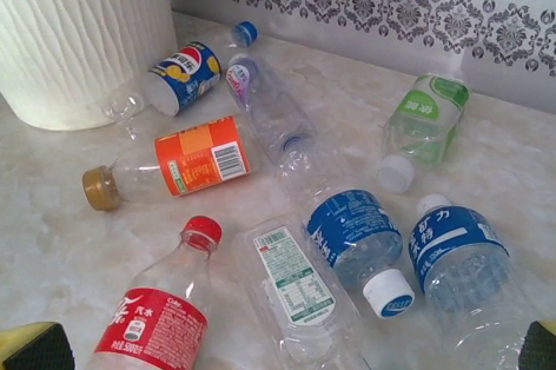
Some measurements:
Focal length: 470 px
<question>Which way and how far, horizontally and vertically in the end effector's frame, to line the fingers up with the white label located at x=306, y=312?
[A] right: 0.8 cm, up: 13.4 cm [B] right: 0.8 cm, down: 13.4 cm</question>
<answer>[B]</answer>
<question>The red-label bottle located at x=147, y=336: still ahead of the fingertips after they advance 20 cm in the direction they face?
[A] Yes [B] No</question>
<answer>[B]</answer>
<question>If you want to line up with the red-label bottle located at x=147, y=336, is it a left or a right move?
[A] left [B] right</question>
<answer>[A]</answer>
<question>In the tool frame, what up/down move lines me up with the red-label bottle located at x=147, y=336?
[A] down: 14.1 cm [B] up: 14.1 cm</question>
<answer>[A]</answer>
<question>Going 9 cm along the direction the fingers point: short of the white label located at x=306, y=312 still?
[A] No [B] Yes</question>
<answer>[B]</answer>
